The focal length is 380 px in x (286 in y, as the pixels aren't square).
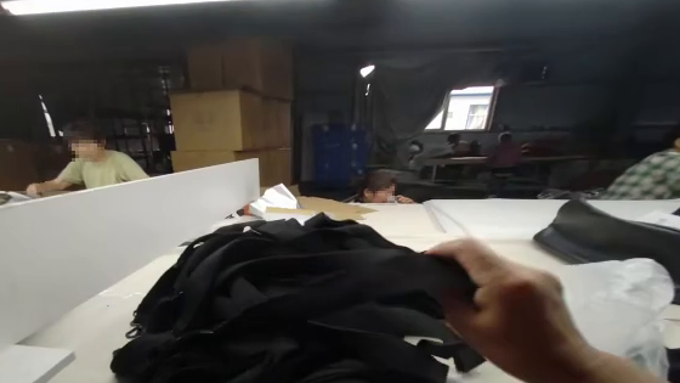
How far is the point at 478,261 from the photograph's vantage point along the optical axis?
0.809 feet

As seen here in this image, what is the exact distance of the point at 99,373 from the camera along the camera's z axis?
431mm

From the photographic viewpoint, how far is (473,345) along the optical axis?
24.0 cm

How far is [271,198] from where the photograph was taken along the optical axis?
153.8 centimetres

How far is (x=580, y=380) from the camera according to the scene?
214 mm

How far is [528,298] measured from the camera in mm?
229

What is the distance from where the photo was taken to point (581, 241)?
1101 mm

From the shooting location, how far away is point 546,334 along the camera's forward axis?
224 mm
